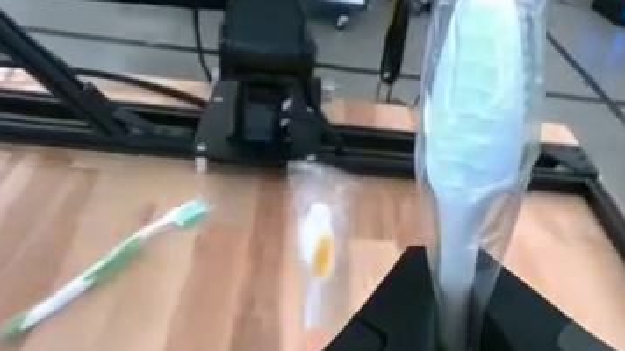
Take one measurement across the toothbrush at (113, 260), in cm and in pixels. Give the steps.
Physical size ~ 17.9 cm
Endpoints: (1, 332), (202, 204)
Size in pixels = sqrt((202 - 1)**2 + (332 - 204)**2) = 238 px
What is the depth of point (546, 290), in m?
0.505
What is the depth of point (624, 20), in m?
4.890
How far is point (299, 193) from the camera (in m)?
0.559
